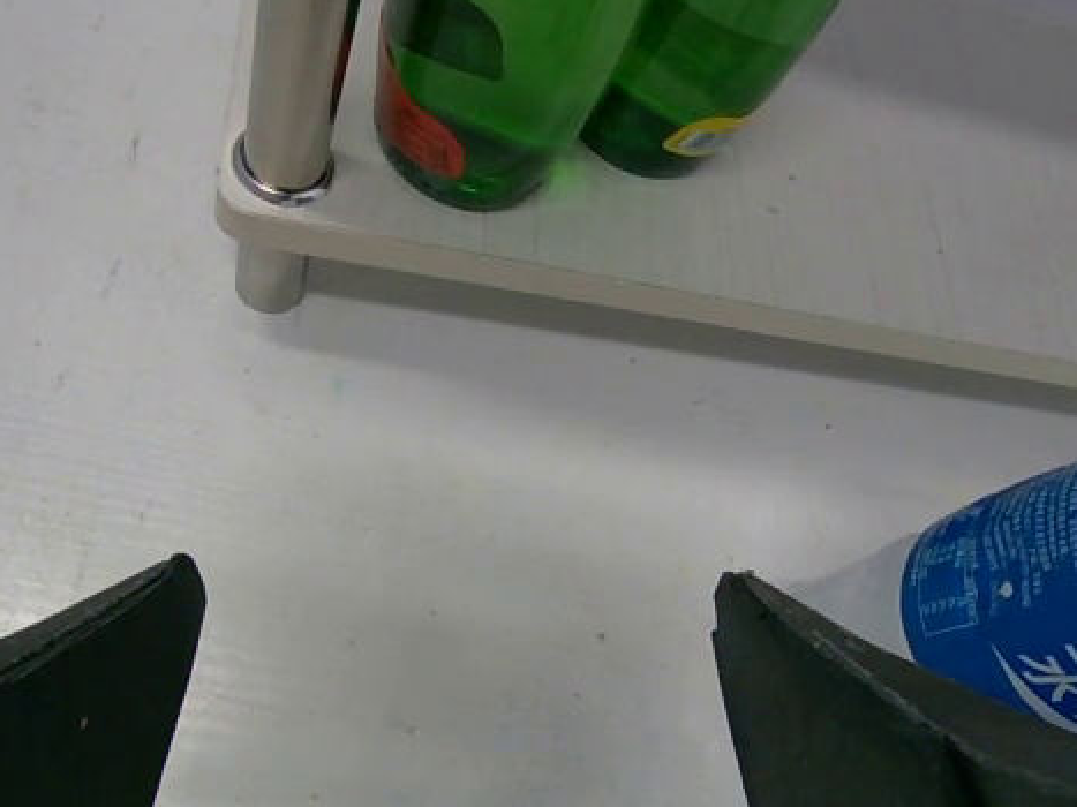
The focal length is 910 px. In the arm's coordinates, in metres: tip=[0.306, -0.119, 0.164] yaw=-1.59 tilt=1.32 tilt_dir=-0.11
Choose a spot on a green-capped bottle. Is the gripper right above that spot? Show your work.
Green-capped bottle: pixel (510, 14)
Where the gripper would land: (315, 725)
Error right in the image ≈ 0.012 m
Error up in the image ≈ 0.149 m
Image right, in the arm's axes = (cos(yaw), sin(yaw)) = (cos(-1.59), sin(-1.59)) = (-0.019, -1.000)
Image up, in the arm's axes = (-sin(yaw), cos(yaw)) = (1.000, -0.019)
Move = error right × image right + error up × image up = 0.012 × (-0.019, -1.000) + 0.149 × (1.000, -0.019) = (0.149, -0.015) m
Goal = tip + move = (0.306, -0.119) + (0.149, -0.015) = (0.455, -0.134) m
Distance to move = √(0.149² + (-0.015)²) = 0.150 m
Lined up (within 0.02 m)? 0.150 ≥ 0.02, so no
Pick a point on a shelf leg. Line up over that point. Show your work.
Shelf leg: pixel (270, 277)
Where the gripper would land: (315, 725)
Error right in the image ≈ -0.032 m
Error up in the image ≈ 0.143 m
Image right, in the arm's axes = (cos(yaw), sin(yaw)) = (cos(-1.59), sin(-1.59)) = (-0.019, -1.000)
Image up, in the arm's axes = (-sin(yaw), cos(yaw)) = (1.000, -0.019)
Move = error right × image right + error up × image up = -0.032 × (-0.019, -1.000) + 0.143 × (1.000, -0.019) = (0.144, 0.029) m
Goal = tip + move = (0.306, -0.119) + (0.144, 0.029) = (0.450, -0.090) m
Distance to move = √(0.144² + 0.029²) = 0.147 m
Lined up to begin with (within 0.02 m)? 0.147 ≥ 0.02, so no
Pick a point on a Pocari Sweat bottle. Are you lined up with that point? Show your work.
Pocari Sweat bottle: pixel (1071, 596)
Where the gripper would land: (315, 725)
Error right in the image ≈ 0.142 m
Error up in the image ≈ 0.014 m
Image right, in the arm's axes = (cos(yaw), sin(yaw)) = (cos(-1.59), sin(-1.59)) = (-0.019, -1.000)
Image up, in the arm's axes = (-sin(yaw), cos(yaw)) = (1.000, -0.019)
Move = error right × image right + error up × image up = 0.142 × (-0.019, -1.000) + 0.014 × (1.000, -0.019) = (0.011, -0.142) m
Goal = tip + move = (0.306, -0.119) + (0.011, -0.142) = (0.317, -0.261) m
Distance to move = √(0.011² + (-0.142)²) = 0.142 m
Lined up (within 0.02 m)? 0.142 ≥ 0.02, so no
